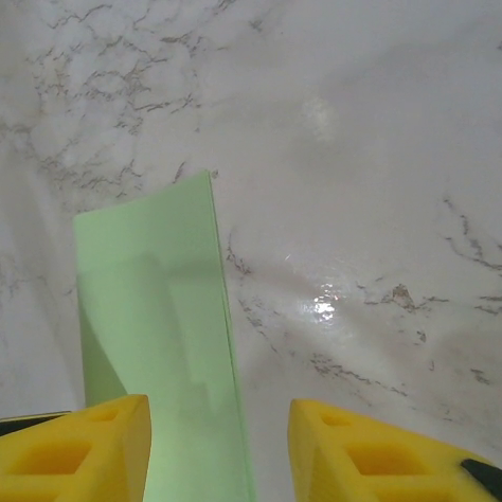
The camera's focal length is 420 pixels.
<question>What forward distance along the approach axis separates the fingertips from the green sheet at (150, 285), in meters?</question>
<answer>0.104 meters</answer>
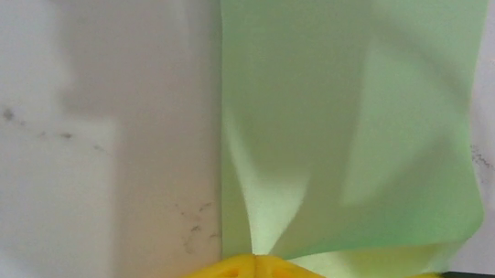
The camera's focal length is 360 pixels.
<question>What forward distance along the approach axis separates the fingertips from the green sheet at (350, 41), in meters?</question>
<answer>0.025 meters</answer>
